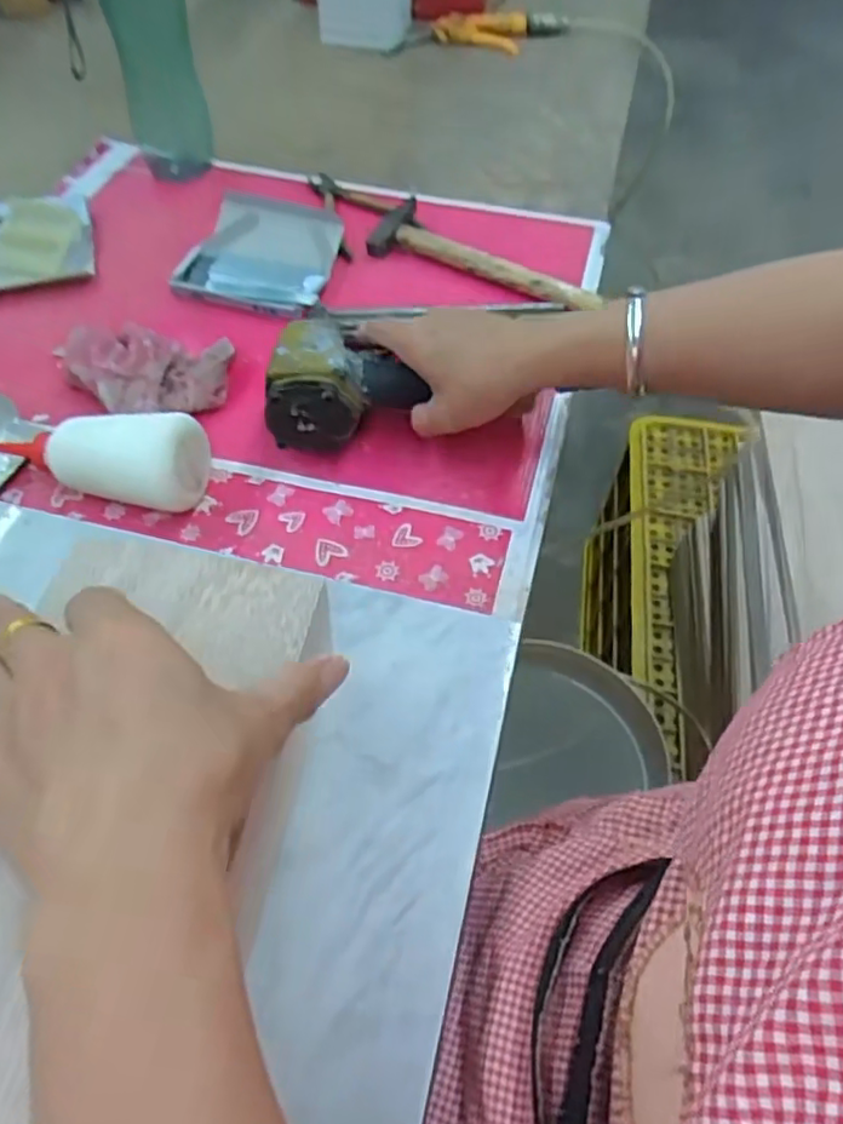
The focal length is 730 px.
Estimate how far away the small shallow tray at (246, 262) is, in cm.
67.1
